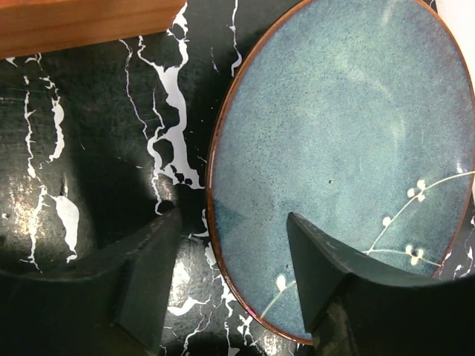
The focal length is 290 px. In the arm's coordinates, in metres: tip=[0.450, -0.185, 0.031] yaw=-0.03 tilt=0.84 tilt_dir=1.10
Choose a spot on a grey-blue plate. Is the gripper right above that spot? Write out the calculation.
Grey-blue plate: at (344, 131)
Spot straight below the gripper: (234, 218)
Gap right in the image ≈ 0.077 m
Gap up in the image ≈ 0.046 m
Image right, in the arm's axes = (cos(yaw), sin(yaw)) = (cos(-0.03), sin(-0.03)) = (1.000, -0.030)
Image up, in the arm's axes = (-sin(yaw), cos(yaw)) = (0.030, 1.000)
Move = gap right × image right + gap up × image up = 0.077 × (1.000, -0.030) + 0.046 × (0.030, 1.000) = (0.078, 0.044) m
Target = tip + move = (0.450, -0.185) + (0.078, 0.044) = (0.528, -0.141) m
Distance to move = √(0.078² + 0.044²) = 0.090 m
Lined up (within 0.02 m)? 0.090 ≥ 0.02, so no
